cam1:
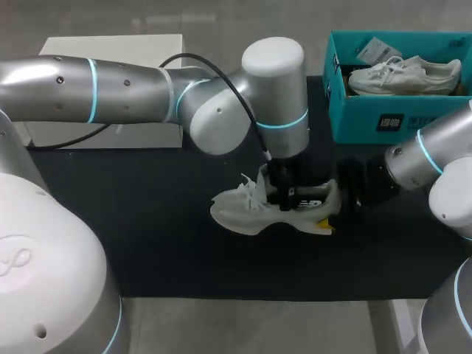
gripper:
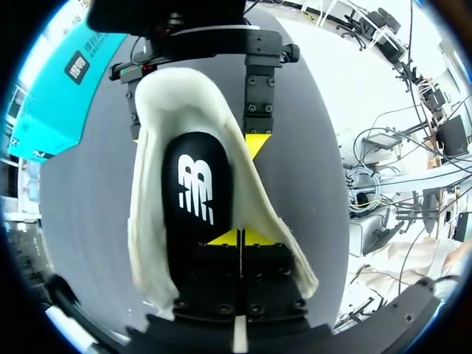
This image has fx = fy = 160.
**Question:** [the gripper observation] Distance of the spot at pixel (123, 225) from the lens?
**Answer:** About 0.146 meters.

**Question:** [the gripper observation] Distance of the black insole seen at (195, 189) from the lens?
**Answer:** About 0.129 meters.

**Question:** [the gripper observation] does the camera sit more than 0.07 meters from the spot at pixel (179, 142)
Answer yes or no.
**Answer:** Yes.

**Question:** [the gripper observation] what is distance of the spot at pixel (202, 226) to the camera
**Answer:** About 0.133 meters.

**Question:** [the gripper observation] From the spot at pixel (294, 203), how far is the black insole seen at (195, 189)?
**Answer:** About 0.110 meters.

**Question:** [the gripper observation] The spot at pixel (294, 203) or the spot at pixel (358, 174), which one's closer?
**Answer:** The spot at pixel (294, 203).

